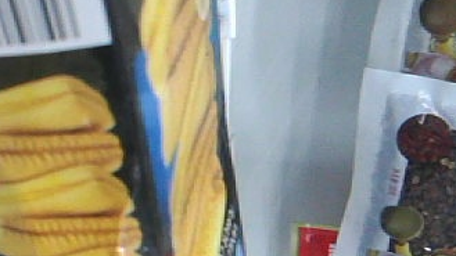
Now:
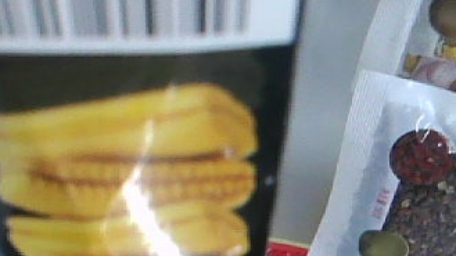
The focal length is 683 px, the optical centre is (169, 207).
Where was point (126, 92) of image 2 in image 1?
moved
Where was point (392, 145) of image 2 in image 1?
[398, 130]
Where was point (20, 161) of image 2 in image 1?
moved
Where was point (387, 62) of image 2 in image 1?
[391, 61]
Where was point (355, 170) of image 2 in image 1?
[369, 155]
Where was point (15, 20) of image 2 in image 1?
moved
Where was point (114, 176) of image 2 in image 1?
moved
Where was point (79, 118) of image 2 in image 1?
moved
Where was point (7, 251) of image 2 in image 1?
on the gripper
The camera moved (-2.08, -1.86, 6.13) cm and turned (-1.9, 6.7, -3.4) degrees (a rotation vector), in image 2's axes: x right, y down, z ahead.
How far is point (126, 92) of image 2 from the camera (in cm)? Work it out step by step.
In image 1: it moved, so can't triangulate
Estimated depth ≈ 6.4 cm
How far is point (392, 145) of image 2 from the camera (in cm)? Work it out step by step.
In image 1: (398, 130)
Lens distortion: small
Corrected for the turn = (398, 130) rotated by (1.9, -6.7, 3.4) degrees = (318, 121)
Disparity in x = 318 - 392 = -74 px
Pixels from centre = 318 - 169 = 149 px
Depth = (focal length * move right - pixels from centre * move ahead) / disparity = (683 * (-2.08) - 149 * 6.13) / (-74) = (-1420.64 - 913.37) / (-74) = -2334.01 / (-74) = 31.5 cm
